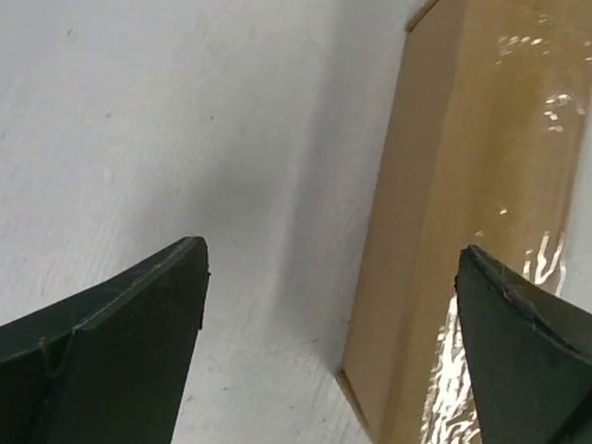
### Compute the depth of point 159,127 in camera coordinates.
10.3 inches

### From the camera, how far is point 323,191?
10.7 inches

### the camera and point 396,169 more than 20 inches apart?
No

